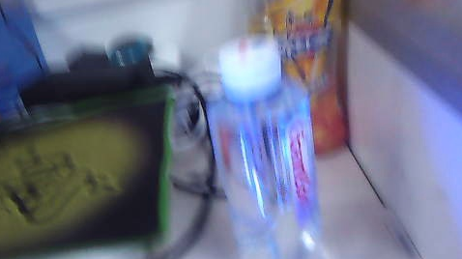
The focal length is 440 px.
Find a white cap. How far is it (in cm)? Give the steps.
Pixel: (250, 66)
Opposite edges: (221, 71), (280, 66)
Apparent size = sqrt((280 - 221)^2 + (71 - 66)^2) = 59 px
True size ≈ 3.1 cm
Distance = focal length * true size / apparent size = 440 * 3.1 / 59 = 23.1 cm
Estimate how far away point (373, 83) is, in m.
0.36
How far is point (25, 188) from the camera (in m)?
0.40
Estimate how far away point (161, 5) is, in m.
0.67
